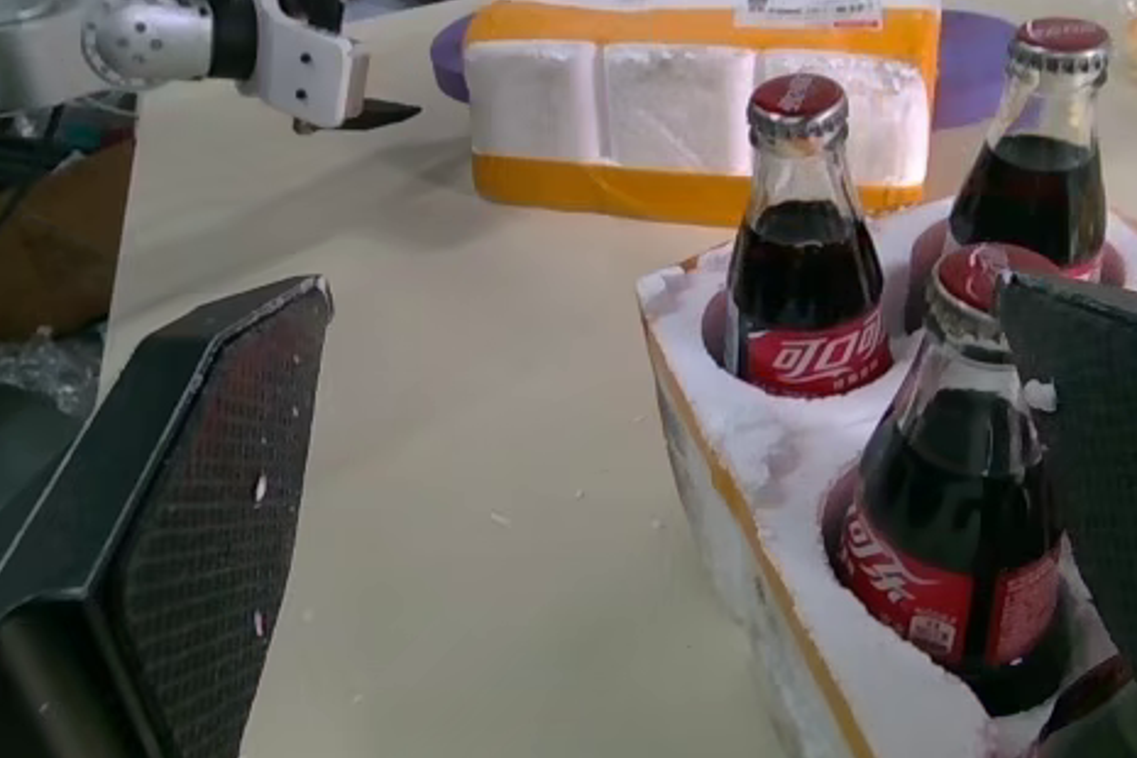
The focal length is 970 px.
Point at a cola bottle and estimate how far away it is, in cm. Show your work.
Pixel: (805, 321)
Edges: (808, 74), (808, 397)
Apparent span = 397 - 74 = 323 px
Physical span ≈ 10.0 cm
Distance = focal length * physical span / apparent span = 970 * 10.0 / 323 = 30.0 cm
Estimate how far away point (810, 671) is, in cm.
23.9
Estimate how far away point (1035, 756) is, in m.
0.192
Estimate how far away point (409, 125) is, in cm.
65.8
